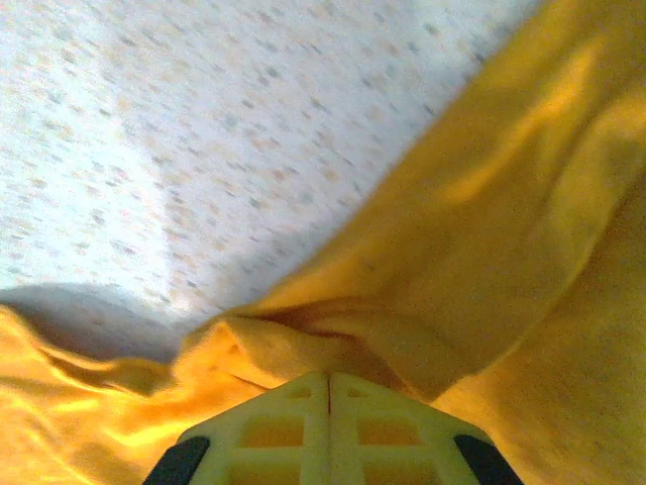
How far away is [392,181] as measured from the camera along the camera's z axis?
10.7 cm

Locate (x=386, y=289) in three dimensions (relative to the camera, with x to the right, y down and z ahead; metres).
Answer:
(0.017, 0.012, 0.108)

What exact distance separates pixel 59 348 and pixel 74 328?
0.40 inches

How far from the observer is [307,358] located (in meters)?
0.109

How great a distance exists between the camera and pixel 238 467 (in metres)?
0.058

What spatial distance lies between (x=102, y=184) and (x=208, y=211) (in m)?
0.050

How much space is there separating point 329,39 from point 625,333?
0.348 ft

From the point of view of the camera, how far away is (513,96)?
3.73 inches

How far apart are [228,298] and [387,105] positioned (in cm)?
7.7

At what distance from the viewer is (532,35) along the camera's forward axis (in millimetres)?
92

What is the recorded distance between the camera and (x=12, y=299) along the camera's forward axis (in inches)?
6.76

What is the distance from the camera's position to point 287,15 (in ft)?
0.383

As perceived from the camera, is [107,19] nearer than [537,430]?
No

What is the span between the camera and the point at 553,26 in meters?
0.090

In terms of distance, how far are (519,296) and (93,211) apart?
0.489ft

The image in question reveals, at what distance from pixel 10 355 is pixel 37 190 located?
0.238ft

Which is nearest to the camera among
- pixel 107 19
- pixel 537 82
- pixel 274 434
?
pixel 274 434

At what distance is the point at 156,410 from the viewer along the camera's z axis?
0.138 meters

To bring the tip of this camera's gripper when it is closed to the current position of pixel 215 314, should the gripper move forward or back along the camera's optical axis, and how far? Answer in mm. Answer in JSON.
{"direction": "forward", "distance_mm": 39}

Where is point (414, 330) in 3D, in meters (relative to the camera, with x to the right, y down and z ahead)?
(0.024, 0.022, 0.104)

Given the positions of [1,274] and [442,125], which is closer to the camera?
[442,125]

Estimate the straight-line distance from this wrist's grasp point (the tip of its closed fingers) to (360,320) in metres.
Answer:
0.023

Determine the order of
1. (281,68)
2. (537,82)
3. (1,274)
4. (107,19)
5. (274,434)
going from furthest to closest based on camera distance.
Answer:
(1,274) → (107,19) → (281,68) → (537,82) → (274,434)

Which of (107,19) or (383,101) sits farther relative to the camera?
(107,19)

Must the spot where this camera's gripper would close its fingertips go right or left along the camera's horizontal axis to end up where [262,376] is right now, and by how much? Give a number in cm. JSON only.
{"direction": "left", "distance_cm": 1.9}

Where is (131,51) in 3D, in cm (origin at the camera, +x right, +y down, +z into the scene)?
(-6.9, -7.0, 13.9)

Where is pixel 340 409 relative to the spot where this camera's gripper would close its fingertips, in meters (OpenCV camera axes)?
(0.002, -0.005, -0.021)
